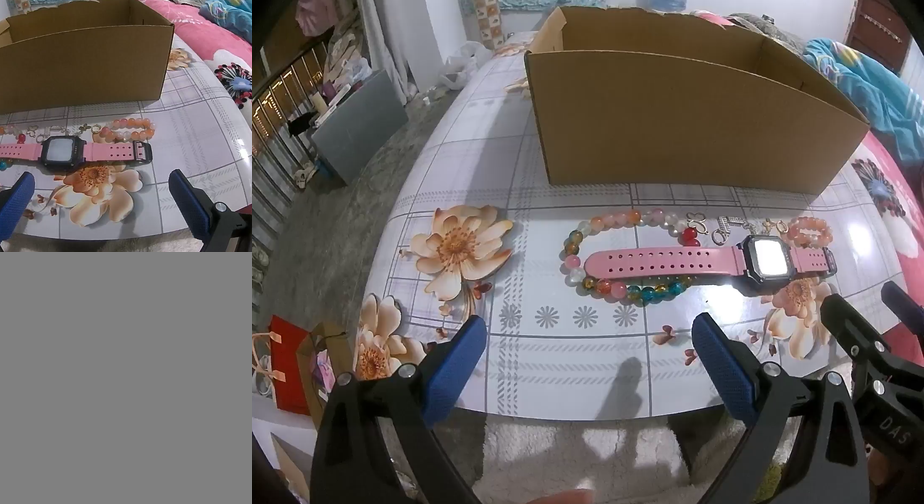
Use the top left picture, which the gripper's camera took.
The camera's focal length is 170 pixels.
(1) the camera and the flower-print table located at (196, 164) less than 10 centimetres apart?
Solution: No.
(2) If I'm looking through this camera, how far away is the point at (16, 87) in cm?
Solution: 17.8
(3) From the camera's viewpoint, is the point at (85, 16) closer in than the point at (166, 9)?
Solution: Yes.
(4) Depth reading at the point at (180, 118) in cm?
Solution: 21.5
